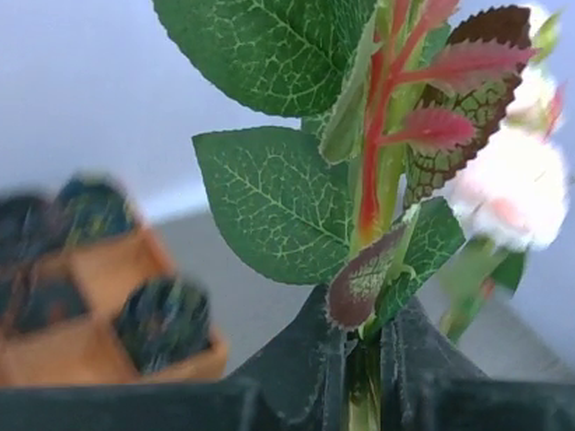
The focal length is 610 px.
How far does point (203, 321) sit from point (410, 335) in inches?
19.90

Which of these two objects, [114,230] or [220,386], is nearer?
[220,386]

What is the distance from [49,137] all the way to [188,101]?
149mm

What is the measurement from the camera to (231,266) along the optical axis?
0.74m

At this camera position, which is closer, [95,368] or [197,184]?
[95,368]

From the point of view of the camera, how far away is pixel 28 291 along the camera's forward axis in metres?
0.58

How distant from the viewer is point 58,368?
0.57 metres

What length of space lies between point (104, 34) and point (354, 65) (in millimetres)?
549

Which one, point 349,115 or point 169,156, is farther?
point 169,156

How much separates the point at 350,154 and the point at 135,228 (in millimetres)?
600

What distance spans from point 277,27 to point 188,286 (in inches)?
19.98

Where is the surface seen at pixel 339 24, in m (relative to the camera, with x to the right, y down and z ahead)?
(0.009, -0.032, 0.100)

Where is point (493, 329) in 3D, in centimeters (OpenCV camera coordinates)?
(26.5, 14.7, 74.9)

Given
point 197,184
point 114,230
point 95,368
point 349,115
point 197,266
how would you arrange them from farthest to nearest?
point 197,184 > point 197,266 > point 114,230 > point 95,368 > point 349,115

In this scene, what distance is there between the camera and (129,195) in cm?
74.7

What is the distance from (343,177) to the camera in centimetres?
10.8

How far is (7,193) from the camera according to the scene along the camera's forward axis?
654 mm

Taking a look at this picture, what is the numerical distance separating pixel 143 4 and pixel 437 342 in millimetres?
567

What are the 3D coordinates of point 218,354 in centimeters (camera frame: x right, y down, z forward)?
(-6.3, 13.3, 59.1)

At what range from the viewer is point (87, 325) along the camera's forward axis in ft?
1.92

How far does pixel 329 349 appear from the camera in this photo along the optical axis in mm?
95

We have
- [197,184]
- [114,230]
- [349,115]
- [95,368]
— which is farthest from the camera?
[197,184]

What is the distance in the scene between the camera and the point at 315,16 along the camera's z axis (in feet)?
0.33
